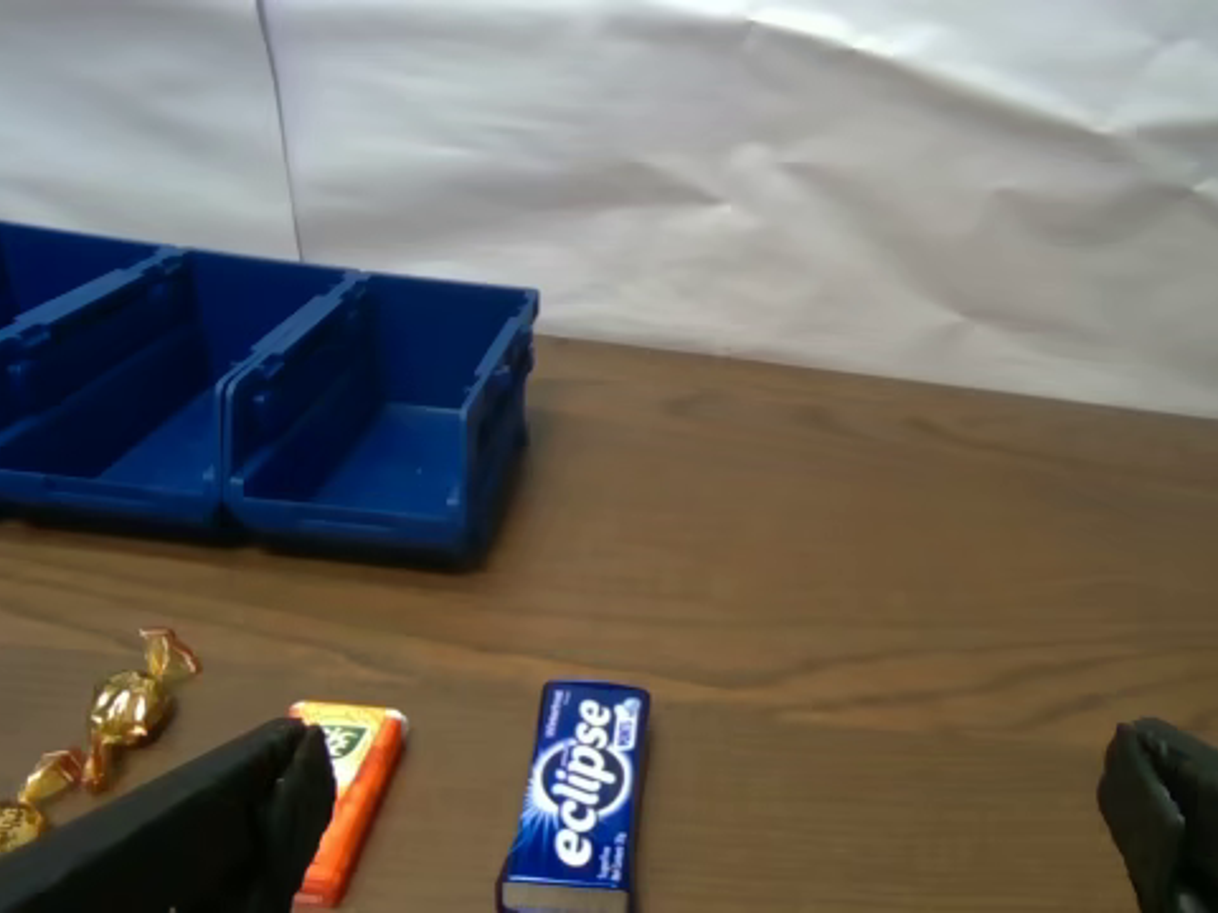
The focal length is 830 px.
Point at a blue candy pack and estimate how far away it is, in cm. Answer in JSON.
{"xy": [577, 784], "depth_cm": 25.7}
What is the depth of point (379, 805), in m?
0.255
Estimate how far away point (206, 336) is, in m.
0.465
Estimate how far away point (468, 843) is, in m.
0.263
